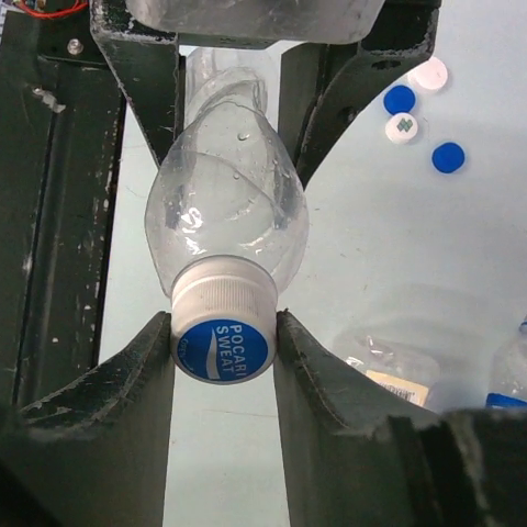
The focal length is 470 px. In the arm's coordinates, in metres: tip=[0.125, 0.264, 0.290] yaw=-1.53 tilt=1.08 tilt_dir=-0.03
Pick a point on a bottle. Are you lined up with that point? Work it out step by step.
Bottle: at (226, 216)
Spot straight below the gripper: (223, 320)
Error right in the picture ≈ 0.000 m
Error up in the picture ≈ 0.031 m
Picture right, in the arm's axes = (cos(yaw), sin(yaw)) = (cos(-1.53), sin(-1.53)) = (0.041, -0.999)
Picture up, in the arm's axes = (-sin(yaw), cos(yaw)) = (0.999, 0.041)
Move = error right × picture right + error up × picture up = 0.000 × (0.041, -0.999) + 0.031 × (0.999, 0.041) = (0.031, 0.001) m
Target = tip + move = (0.125, 0.264) + (0.031, 0.001) = (0.156, 0.265) m
Distance to move = √(0.031² + 0.001²) = 0.031 m
Lined up (within 0.02 m)? 0.031 ≥ 0.02, so no
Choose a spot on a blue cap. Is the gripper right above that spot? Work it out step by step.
Blue cap: at (401, 96)
Spot straight below the gripper: (223, 320)
Error right in the picture ≈ 0.218 m
Error up in the picture ≈ 0.250 m
Picture right, in the arm's axes = (cos(yaw), sin(yaw)) = (cos(-1.53), sin(-1.53)) = (0.041, -0.999)
Picture up, in the arm's axes = (-sin(yaw), cos(yaw)) = (0.999, 0.041)
Move = error right × picture right + error up × picture up = 0.218 × (0.041, -0.999) + 0.250 × (0.999, 0.041) = (0.259, -0.208) m
Target = tip + move = (0.125, 0.264) + (0.259, -0.208) = (0.384, 0.056) m
Distance to move = √(0.259² + (-0.208)²) = 0.332 m
Lined up (within 0.02 m)? 0.332 ≥ 0.02, so no
